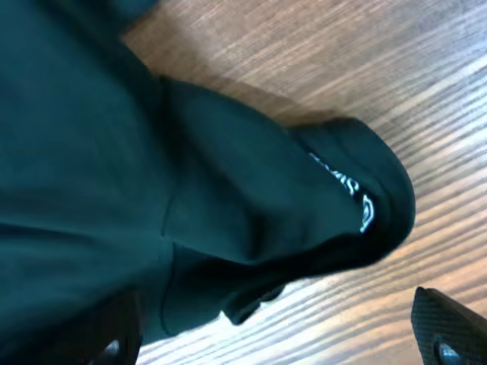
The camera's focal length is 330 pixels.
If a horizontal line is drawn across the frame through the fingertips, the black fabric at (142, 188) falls above it.
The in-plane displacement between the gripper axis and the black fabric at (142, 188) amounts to 0.069 meters to the left and 0.002 meters up.
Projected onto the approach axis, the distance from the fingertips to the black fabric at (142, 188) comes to 0.071 meters.
